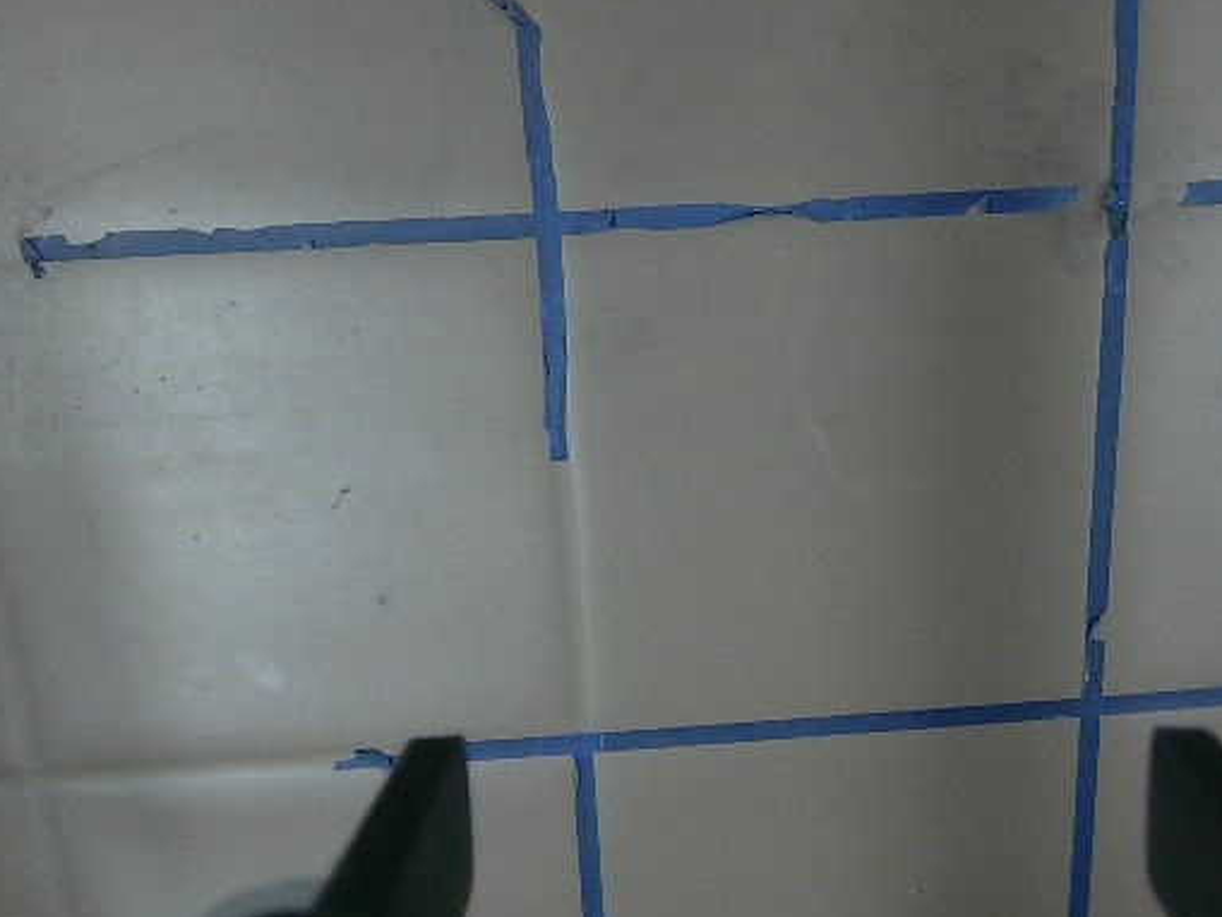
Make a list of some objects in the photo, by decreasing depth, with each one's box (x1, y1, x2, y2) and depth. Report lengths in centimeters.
- blue tape strip: [600, 699, 1078, 751]; 51.9 cm
- blue tape strip: [468, 735, 581, 761]; 50.7 cm
- blue tape strip: [1085, 235, 1128, 636]; 47.3 cm
- blue tape strip: [19, 214, 533, 278]; 43.9 cm

